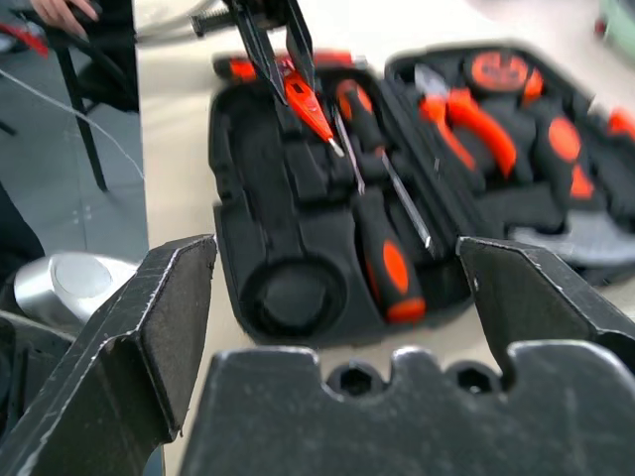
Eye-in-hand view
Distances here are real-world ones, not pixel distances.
[request] how far away is the spot at pixel column 527, row 134 from the spot at pixel column 286, row 77
[reply] 17.8 centimetres.
[request] Between the spot at pixel column 143, row 420 and the spot at pixel column 231, row 123, how far is it?
[reply] 27.5 centimetres.
[request] Where along the depth axis is the spot at pixel column 470, row 162, counting from the camera?
[reply] 26.5 centimetres.
[request] What is the true 3D distance from the spot at pixel column 470, row 162 to the spot at pixel column 101, row 344?
[reply] 25.8 centimetres.
[request] Would the spot at pixel column 286, row 77 be farther from the viewpoint than the spot at pixel column 143, row 420?
[reply] Yes.
[request] Can you tell if the spot at pixel column 140, row 454 is more than 10 centimetres away from the camera?
[reply] No.
